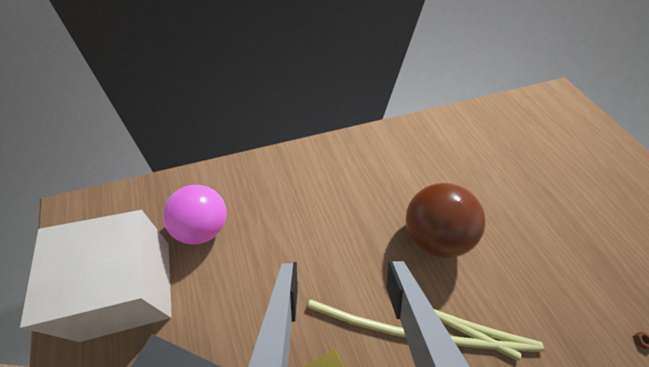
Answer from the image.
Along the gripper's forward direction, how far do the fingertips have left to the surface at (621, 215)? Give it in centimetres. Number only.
15.6
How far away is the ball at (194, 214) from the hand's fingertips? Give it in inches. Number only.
5.0
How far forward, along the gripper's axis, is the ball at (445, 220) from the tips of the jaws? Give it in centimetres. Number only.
8.6
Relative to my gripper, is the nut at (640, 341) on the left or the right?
right
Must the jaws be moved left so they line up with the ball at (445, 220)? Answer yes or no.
no
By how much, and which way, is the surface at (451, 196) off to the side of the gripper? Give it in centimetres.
right: 8.4
